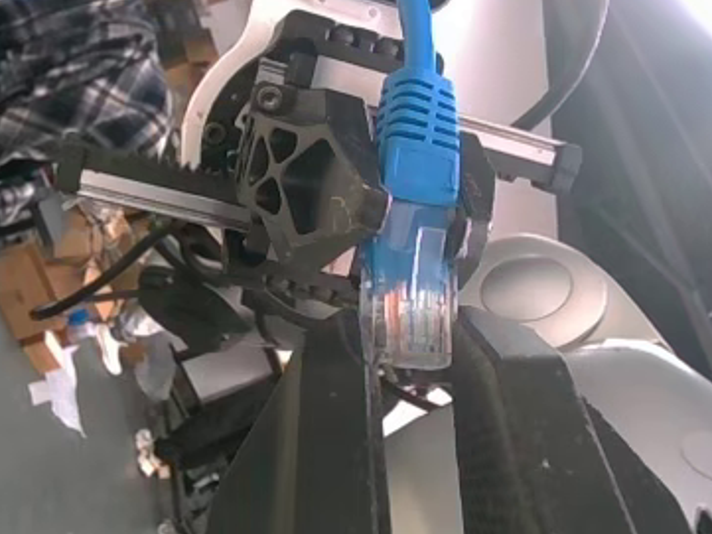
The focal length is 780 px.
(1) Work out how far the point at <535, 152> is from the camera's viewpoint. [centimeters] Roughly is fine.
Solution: 19 cm
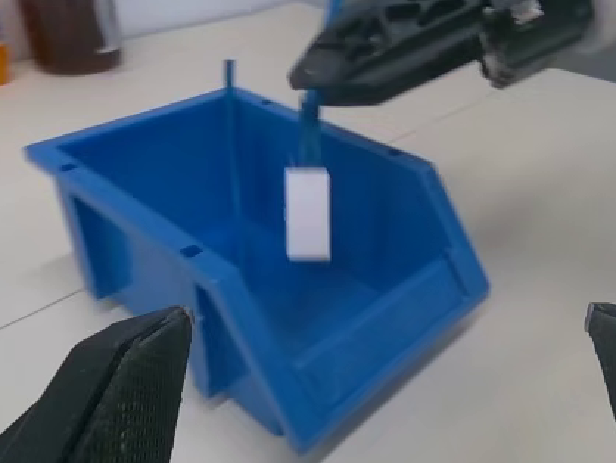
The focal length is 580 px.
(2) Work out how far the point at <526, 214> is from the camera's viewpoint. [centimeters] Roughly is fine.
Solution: 36 cm
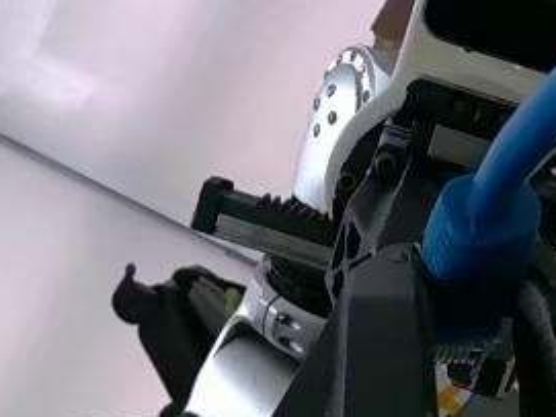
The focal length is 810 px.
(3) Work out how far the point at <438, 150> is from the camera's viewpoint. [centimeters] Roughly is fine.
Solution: 18 cm
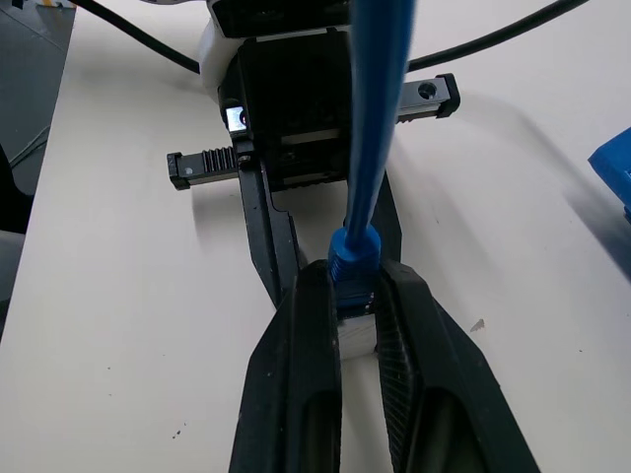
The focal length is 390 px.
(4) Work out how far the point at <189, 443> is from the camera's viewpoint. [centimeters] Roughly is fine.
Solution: 12 cm
